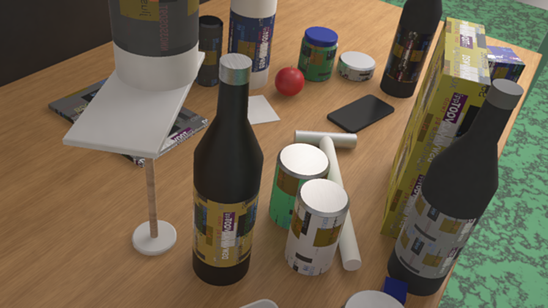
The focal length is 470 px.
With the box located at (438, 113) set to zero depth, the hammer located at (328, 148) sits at ten inches.
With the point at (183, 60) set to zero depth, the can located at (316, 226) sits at three inches.
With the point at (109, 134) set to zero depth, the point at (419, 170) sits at seven inches.
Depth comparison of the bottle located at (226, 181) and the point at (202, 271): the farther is the point at (202, 271).
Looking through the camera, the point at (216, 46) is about thirty-five inches away.
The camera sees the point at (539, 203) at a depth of eighty-eight inches.
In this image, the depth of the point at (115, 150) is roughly sixteen inches.
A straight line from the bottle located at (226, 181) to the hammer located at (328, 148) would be fourteen inches long.
